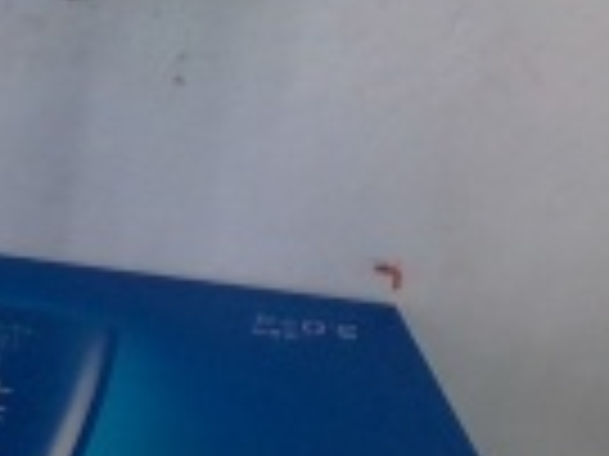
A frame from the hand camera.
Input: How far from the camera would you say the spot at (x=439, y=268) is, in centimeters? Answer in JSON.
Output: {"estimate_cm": 32.2}
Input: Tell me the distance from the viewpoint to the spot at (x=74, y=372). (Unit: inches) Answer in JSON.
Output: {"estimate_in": 9.2}
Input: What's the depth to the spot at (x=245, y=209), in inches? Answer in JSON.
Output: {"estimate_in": 12.0}
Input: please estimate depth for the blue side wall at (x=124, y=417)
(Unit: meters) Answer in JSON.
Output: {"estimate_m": 0.218}
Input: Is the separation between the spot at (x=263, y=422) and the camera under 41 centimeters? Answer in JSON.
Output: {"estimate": true}
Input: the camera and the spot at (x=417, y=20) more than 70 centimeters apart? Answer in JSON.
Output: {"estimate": false}
